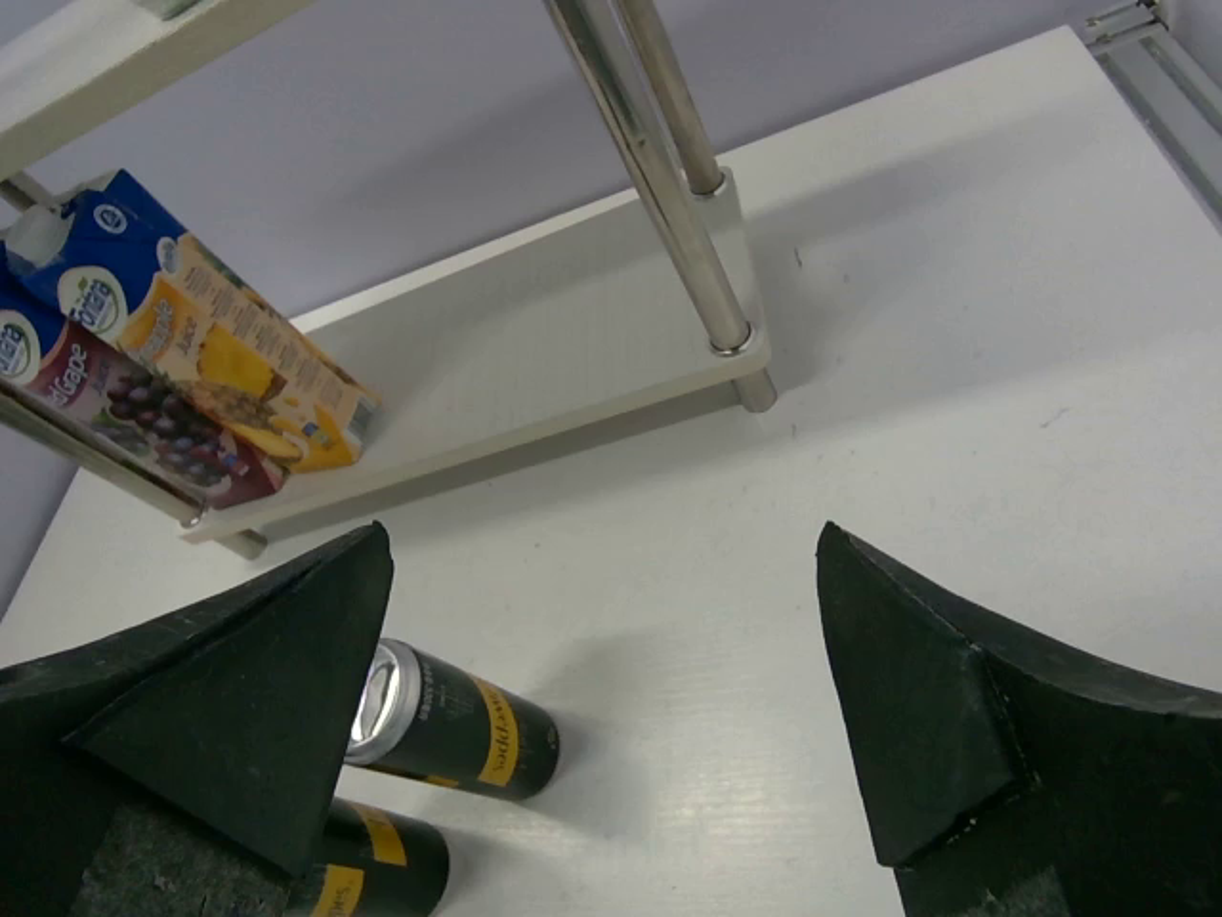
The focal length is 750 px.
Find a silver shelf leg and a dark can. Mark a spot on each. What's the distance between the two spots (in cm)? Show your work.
Silver shelf leg: at (722, 325), depth ≈ 44.7 cm
Dark can: at (434, 725), depth ≈ 33.6 cm
Offset across the image ≈ 24.5 cm
Depth offset = 44.7 − 33.6 = 11.1 cm
Straight-line distance = √(offset across the image² + depth offset²) = √(24.5² + 11.1²) = 26.9 cm
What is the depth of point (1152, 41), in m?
0.571
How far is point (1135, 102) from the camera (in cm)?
54.2
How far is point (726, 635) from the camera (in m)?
0.436
